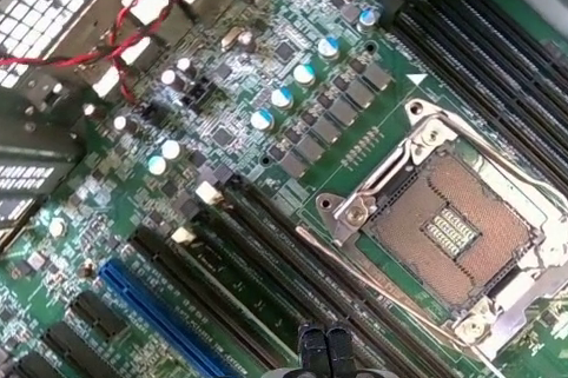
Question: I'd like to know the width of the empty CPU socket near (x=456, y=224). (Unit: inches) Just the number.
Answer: 2

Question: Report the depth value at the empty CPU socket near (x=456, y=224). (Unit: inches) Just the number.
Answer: 8

